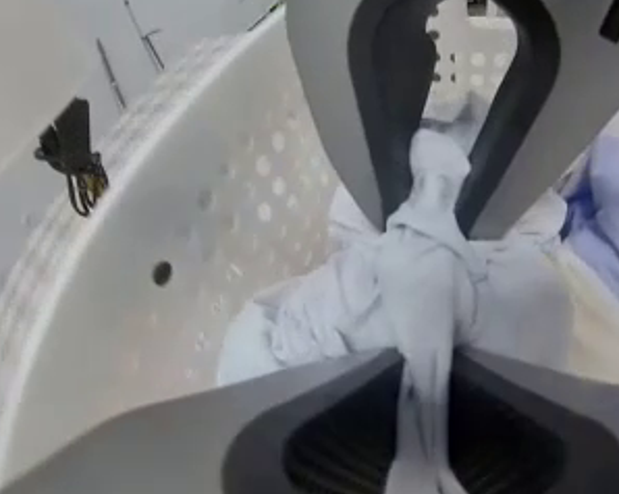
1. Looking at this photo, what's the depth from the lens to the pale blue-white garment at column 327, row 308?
About 13 centimetres.
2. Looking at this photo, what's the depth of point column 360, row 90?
About 8 centimetres.
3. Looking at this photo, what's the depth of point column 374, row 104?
About 9 centimetres.
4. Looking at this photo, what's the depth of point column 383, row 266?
About 11 centimetres.
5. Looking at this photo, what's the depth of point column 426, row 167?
About 10 centimetres.
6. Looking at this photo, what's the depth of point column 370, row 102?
About 9 centimetres.
